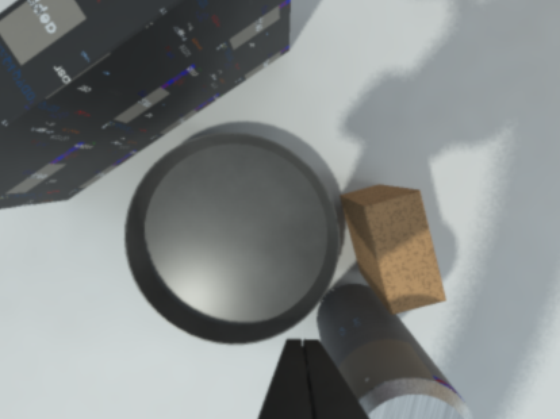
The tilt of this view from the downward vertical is 6 deg.
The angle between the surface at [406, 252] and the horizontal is 0 deg.
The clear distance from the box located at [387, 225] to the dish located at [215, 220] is 0.8 centimeters.
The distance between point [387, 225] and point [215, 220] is 12.9 centimeters.
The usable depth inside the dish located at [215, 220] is 2.1 centimeters.
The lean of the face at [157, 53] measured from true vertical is 0 deg.
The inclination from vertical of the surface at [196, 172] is 90 deg.
